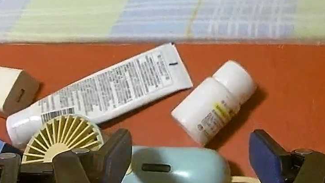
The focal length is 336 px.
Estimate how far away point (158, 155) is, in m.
0.17
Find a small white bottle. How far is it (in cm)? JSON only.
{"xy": [213, 100], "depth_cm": 18.2}
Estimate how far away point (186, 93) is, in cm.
21.9
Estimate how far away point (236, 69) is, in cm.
18.8
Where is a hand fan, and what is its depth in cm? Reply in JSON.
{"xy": [177, 174], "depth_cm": 15.7}
